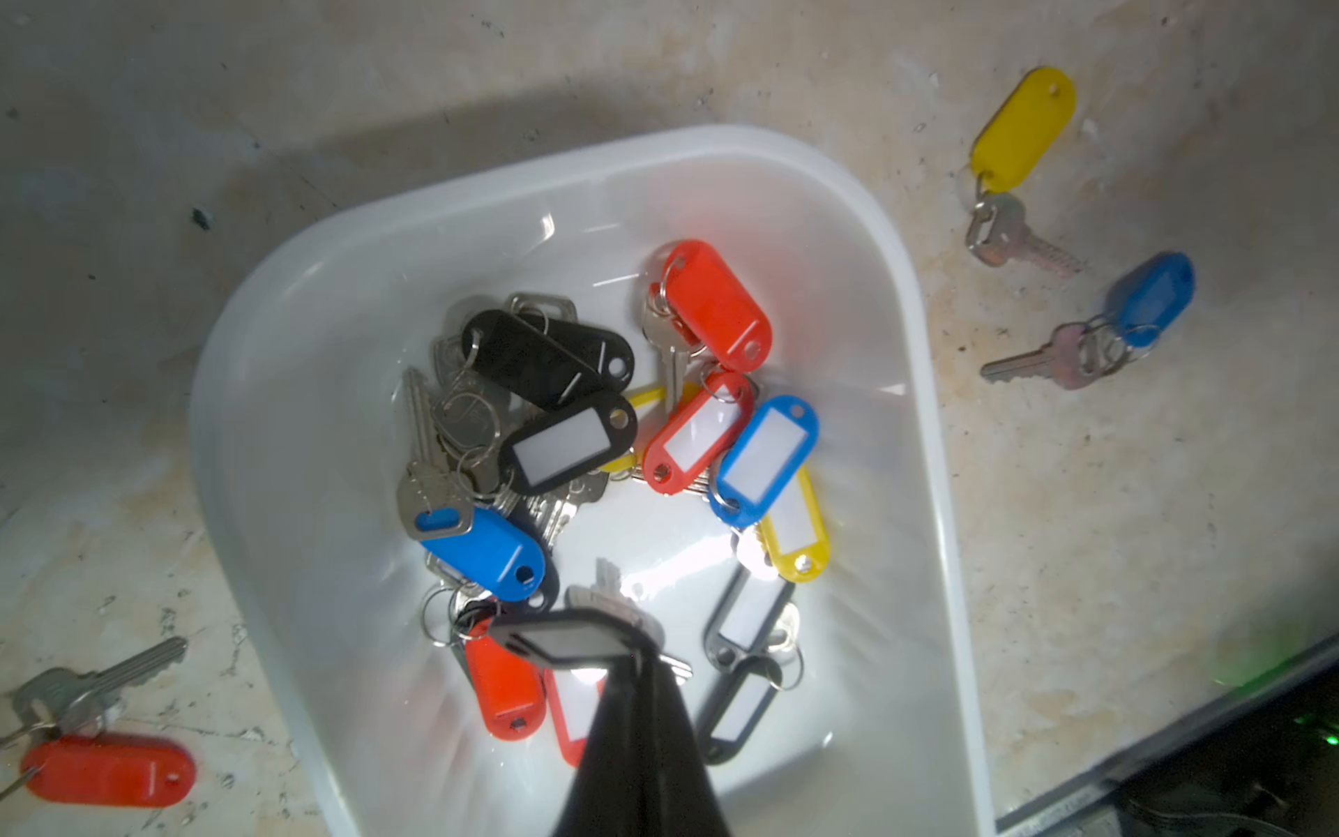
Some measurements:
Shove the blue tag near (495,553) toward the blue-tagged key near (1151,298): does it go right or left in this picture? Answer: right
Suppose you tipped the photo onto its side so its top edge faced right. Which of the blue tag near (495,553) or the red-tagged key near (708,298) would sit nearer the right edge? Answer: the red-tagged key
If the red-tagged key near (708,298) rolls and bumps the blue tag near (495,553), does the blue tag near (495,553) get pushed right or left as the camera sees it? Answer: left
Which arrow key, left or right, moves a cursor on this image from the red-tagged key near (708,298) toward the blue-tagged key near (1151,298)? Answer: right
